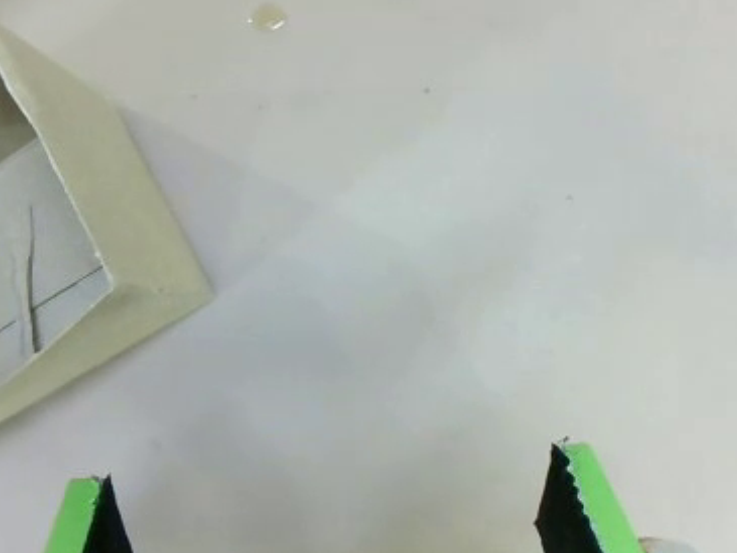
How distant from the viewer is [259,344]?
0.787 feet

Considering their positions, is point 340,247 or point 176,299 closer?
point 176,299

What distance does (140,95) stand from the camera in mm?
248

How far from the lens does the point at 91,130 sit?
197 millimetres

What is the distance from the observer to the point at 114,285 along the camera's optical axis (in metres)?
0.157

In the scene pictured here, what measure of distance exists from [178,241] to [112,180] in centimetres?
4.3

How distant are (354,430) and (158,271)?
85mm

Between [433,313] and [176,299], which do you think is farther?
[433,313]

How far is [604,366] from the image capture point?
237mm

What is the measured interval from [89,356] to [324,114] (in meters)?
0.112

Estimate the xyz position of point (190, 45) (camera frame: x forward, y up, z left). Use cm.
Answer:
(24.9, 8.4, 6.3)

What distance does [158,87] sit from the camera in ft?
0.814

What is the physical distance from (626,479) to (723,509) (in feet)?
0.135

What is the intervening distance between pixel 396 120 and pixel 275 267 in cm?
6.5

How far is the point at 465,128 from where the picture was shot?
0.244 metres

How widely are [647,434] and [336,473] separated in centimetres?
10.7

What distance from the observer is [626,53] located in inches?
9.67

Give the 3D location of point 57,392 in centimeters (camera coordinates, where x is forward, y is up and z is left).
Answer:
(24.0, -4.1, 10.9)

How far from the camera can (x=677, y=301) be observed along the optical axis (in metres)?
0.238

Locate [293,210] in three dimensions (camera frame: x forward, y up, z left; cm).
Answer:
(24.3, 2.2, 2.5)
